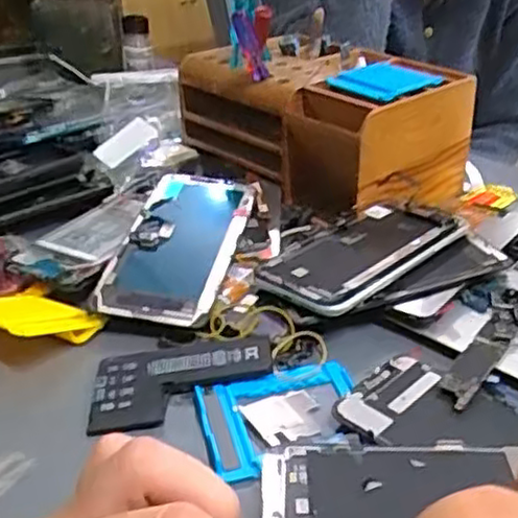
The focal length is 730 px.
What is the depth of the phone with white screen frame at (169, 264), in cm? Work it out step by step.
Opposite edges: (204, 177), (144, 321)
Actual span ≈ 10.5 cm
Apparent span = √((204 − 144)² + (321 − 177)²) = 156 px
Distance from the camera = focal length × actual span ÷ apparent span = 730 × 10.5 ÷ 156 = 49.1 cm
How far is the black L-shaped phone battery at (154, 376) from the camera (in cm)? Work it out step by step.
Opposite edges: (90, 399), (272, 368)
Actual span ≈ 10.0 cm
Apparent span = √((272 − 90)² + (399 − 368)²) = 185 px
Distance from the camera = focal length × actual span ÷ apparent span = 730 × 10.0 ÷ 185 = 39.5 cm
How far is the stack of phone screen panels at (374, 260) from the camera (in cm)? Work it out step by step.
Opposite edges: (282, 299), (446, 214)
Actual span ≈ 12.1 cm
Apparent span = √((446 − 282)² + (299 − 214)²) = 185 px
Distance from the camera = focal length × actual span ÷ apparent span = 730 × 12.1 ÷ 185 = 47.7 cm
